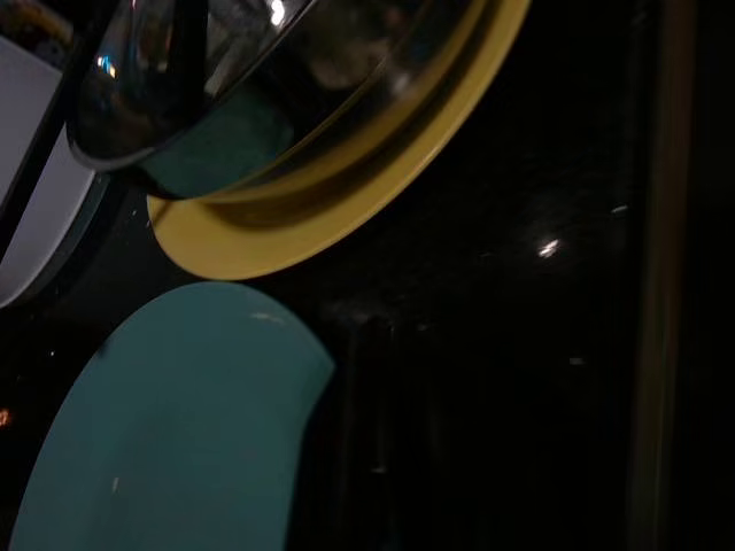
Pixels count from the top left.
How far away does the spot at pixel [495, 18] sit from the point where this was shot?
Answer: 12.6 cm
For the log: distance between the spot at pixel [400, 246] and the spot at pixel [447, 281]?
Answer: 2.2 cm
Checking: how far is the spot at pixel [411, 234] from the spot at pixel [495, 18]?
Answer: 6.6 cm
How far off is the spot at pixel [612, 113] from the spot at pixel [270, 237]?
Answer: 11.9 cm
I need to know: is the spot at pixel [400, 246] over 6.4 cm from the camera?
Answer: yes
